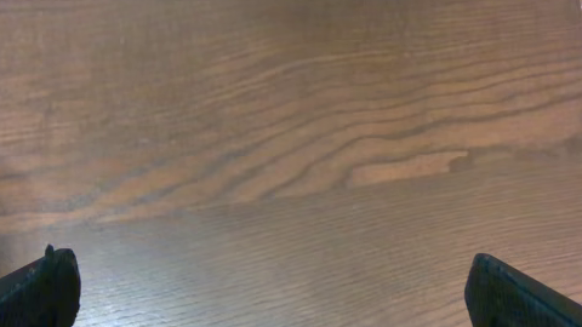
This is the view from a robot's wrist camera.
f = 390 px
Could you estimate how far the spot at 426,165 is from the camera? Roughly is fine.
37cm
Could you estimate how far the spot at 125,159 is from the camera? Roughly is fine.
33cm
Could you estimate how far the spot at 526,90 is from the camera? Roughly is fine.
39cm
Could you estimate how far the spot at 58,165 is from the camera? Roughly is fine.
32cm
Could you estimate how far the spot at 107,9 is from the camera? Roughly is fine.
34cm
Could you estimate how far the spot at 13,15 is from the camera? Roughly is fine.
32cm
